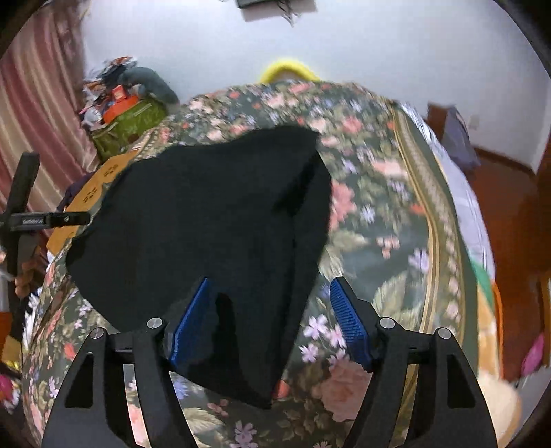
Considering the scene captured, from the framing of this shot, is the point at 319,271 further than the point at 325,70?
No

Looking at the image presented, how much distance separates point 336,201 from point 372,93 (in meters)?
0.398

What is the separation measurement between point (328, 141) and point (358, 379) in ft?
1.169

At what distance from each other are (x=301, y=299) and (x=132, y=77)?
5.478 ft

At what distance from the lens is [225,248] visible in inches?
5.96

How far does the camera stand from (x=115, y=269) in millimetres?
168

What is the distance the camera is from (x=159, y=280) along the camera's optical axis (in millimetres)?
149

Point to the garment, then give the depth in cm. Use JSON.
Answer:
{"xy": [206, 224], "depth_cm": 16.6}

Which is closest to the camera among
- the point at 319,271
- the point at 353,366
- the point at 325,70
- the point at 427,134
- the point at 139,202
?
the point at 353,366

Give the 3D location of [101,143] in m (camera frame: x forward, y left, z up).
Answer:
(1.195, 1.326, 0.679)

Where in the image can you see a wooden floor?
[509, 206]

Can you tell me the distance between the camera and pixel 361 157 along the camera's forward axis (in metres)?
0.278

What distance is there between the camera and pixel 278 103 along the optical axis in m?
0.473

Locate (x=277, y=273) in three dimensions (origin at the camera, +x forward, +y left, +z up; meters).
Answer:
(0.136, -0.005, -0.029)

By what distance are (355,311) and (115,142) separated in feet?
5.683

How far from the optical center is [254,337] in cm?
11.5

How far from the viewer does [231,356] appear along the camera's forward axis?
0.358ft

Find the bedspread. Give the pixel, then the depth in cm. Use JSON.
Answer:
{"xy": [378, 206], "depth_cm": 16.5}

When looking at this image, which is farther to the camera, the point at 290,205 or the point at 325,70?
the point at 325,70

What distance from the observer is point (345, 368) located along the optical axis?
3.98 inches
